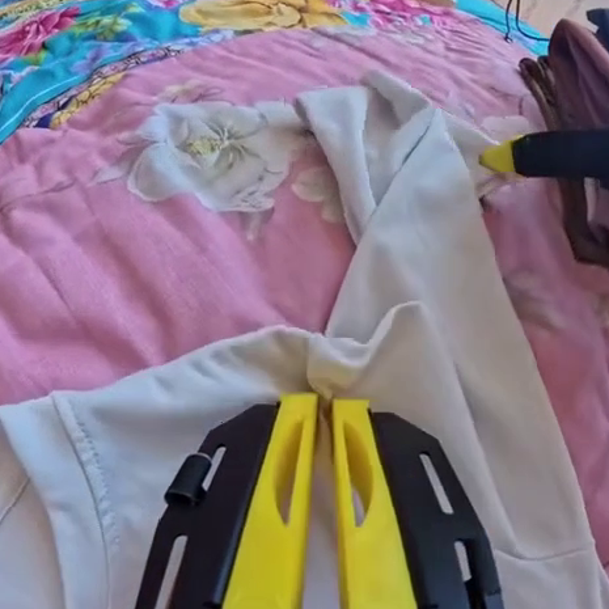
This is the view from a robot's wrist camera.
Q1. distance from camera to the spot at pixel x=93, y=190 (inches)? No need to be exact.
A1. Somewhere near 9 in.

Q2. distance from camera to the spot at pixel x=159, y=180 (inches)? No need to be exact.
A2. Somewhere near 9 in.

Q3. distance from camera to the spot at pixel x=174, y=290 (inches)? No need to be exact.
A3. Somewhere near 8 in.

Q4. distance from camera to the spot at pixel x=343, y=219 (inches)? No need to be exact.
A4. Somewhere near 10 in.

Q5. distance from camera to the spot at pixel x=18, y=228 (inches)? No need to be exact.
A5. Somewhere near 8 in.

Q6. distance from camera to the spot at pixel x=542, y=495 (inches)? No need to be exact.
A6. Somewhere near 6 in.

